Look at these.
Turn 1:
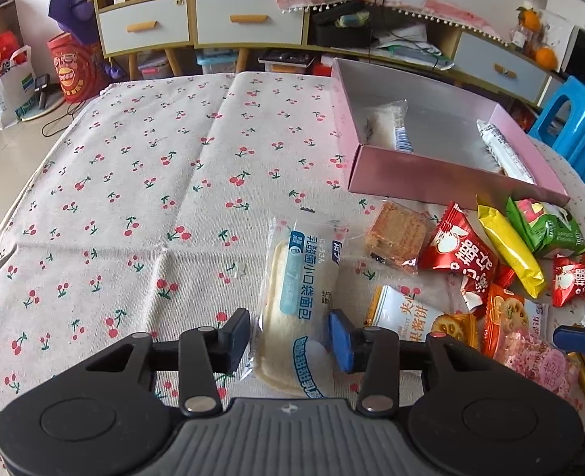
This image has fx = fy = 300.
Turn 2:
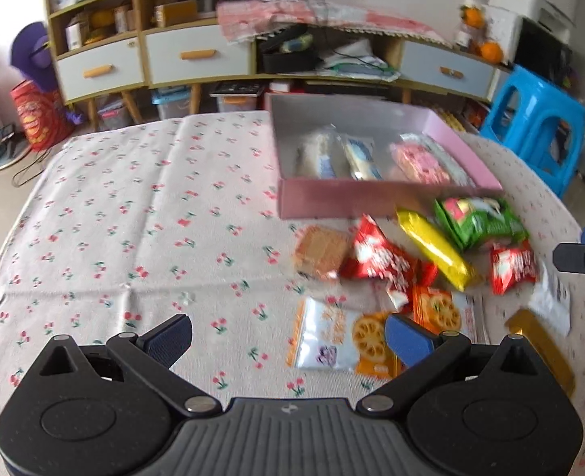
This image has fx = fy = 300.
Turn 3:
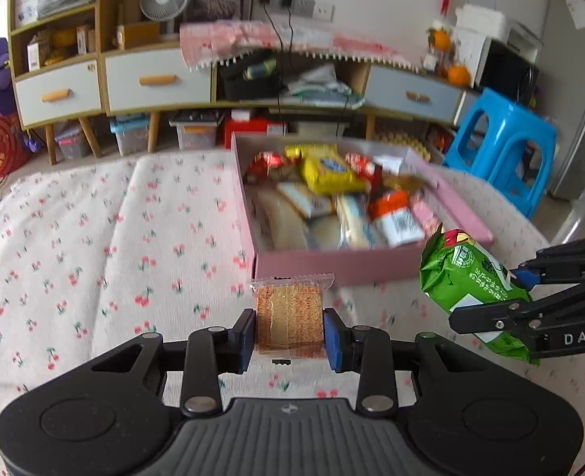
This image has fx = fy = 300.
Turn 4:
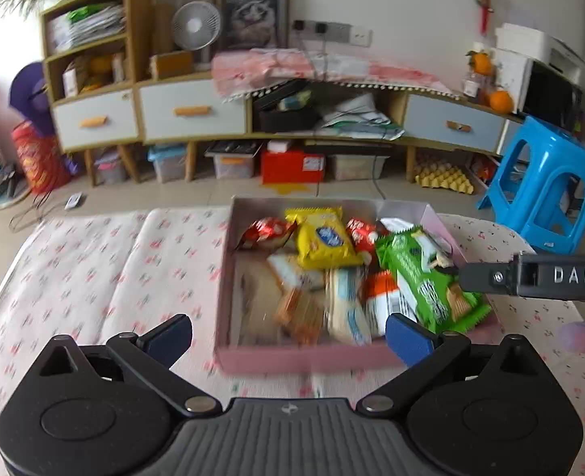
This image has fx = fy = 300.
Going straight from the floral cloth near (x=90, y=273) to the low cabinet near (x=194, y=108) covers 0.763 metres.
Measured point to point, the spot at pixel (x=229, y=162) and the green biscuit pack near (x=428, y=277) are 0.967 metres apart.
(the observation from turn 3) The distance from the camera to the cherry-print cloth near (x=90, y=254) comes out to 0.232 metres.
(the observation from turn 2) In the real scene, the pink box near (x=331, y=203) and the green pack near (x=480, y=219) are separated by 0.141 metres, point to point.
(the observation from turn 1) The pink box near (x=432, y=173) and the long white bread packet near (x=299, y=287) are 0.144 metres apart.
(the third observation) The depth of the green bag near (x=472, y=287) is 0.161 metres.
